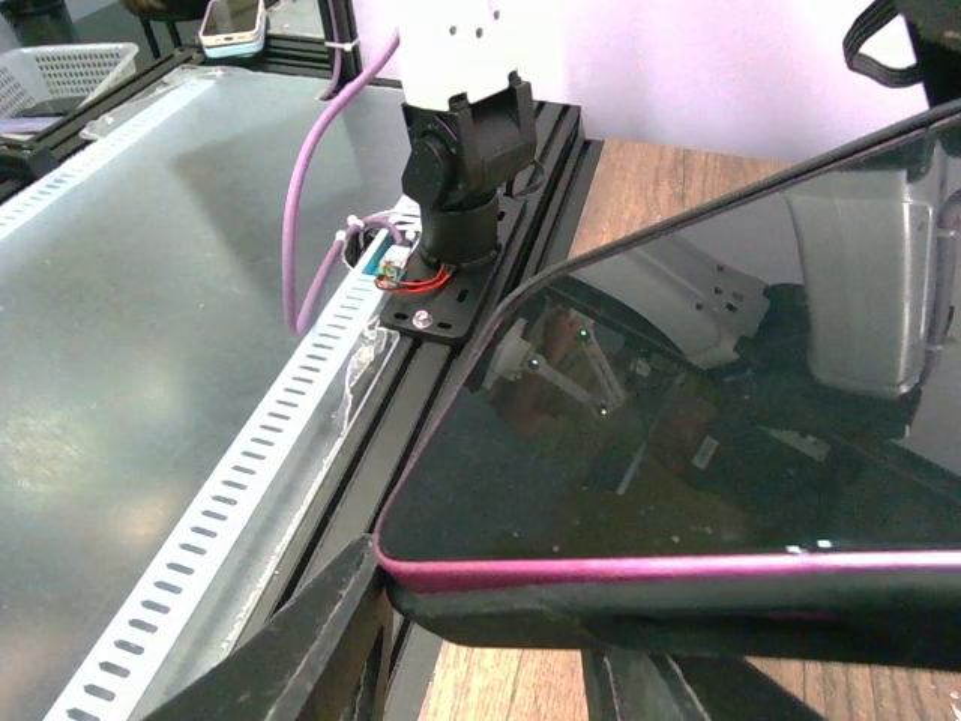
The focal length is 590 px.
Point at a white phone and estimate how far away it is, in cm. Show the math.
Position in the image: (228, 38)
Endpoints: (200, 29), (265, 29)
Size in the image = 265 - 200 = 65 px
True size ≈ 8.7 cm
Distance = focal length * true size / size in the image = 590 * 8.7 / 65 = 79.0 cm
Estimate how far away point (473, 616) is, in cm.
6.1
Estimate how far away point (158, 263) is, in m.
0.509
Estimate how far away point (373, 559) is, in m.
0.080
